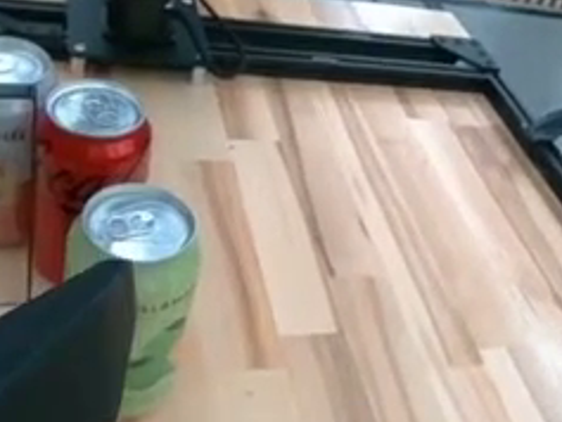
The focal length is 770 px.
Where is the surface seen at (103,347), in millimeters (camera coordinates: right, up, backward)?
(-21, -16, -95)

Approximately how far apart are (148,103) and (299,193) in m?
0.158

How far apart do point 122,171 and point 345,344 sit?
0.608 ft

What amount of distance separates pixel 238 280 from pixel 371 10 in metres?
0.476

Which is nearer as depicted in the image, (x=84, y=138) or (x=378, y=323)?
(x=84, y=138)

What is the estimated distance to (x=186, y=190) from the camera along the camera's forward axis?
58.4 centimetres

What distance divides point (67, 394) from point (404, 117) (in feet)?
2.192

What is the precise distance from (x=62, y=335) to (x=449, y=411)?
43.5cm

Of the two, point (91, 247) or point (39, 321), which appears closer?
point (39, 321)

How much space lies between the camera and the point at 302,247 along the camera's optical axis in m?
0.565

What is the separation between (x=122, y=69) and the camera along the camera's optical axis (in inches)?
26.83

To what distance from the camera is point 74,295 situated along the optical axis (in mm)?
93

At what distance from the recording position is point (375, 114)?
2.368ft

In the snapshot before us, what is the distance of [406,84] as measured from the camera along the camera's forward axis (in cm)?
77.5

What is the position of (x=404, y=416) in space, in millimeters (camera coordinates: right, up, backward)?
(75, -124, -474)

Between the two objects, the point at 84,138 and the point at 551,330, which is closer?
the point at 84,138

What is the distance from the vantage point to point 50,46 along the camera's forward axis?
66.8cm

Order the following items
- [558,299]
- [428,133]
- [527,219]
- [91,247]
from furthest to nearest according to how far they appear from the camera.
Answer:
[428,133]
[527,219]
[558,299]
[91,247]

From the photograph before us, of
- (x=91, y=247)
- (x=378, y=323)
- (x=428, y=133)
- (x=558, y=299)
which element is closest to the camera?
(x=91, y=247)

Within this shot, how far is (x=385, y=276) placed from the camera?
0.560 metres

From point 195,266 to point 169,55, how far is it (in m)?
0.349

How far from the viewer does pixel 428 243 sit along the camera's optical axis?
598 mm

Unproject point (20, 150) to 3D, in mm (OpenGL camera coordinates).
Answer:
(-152, 36, -451)
